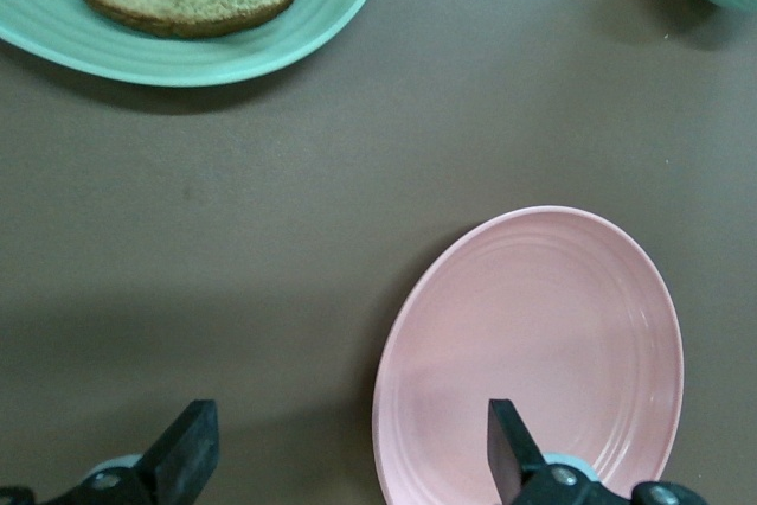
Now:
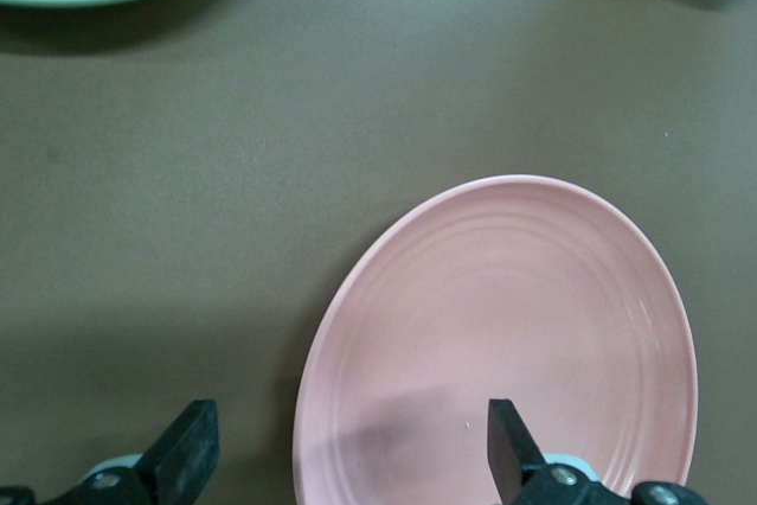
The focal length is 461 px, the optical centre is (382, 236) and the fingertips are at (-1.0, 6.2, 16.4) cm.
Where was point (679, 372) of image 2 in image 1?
[669, 364]
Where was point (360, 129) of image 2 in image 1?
[419, 165]
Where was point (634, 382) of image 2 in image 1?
[631, 371]
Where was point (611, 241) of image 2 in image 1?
[617, 256]
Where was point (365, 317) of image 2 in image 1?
[420, 320]
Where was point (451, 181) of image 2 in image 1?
[490, 208]
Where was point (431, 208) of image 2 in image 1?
[474, 236]
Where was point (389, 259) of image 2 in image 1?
[441, 274]
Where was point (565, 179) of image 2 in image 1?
[581, 203]
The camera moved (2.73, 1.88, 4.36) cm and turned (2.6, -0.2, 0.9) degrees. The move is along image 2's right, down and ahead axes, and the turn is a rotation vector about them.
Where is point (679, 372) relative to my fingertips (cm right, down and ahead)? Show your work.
Match in image 1: (669, 364)
Lens distortion: small, but the parallax is too slight for a reliable depth
Estimated depth ~ 22.4 cm
Right of the camera ~ 14.6 cm
Down from the camera ~ 6.7 cm
Offset = (right, down, depth) - fingertips = (14.6, 6.7, 22.4) - (-1.0, 6.2, 16.4) = (15.6, 0.5, 6.0) cm
Would the fingertips close on that exact spot? no
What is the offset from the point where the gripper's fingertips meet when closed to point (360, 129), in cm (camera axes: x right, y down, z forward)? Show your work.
Match in image 1: (419, 165)
Lens distortion: small
Without the rotation = (419, 165) rotated by (-2.6, 0.2, -0.9) degrees = (419, 186)
Parallax in x = 419 - 360 = 59 px
Pixels from centre = 419 - 382 = 37 px
Depth = (focal length * move right - pixels from centre * move ahead) / parallax = (461 * 2.73 - 37 * 4.36) / 59 = (1258.53 - 161.32) / 59 = 1097.21 / 59 = 18.6 cm
Right of the camera = (x - centre x) * depth / focal length = (360 - 382) * 18.6 / 461 = -0.9 cm
Down from the camera = (y - centre y) * depth / focal length = (129 - 236) * 18.6 / 461 = -4.3 cm
Offset = (right, down, depth) - fingertips = (-0.9, -4.3, 18.6) - (-1.0, 6.2, 16.4) = (0.1, -10.5, 2.2) cm
Would the fingertips close on that exact spot? no
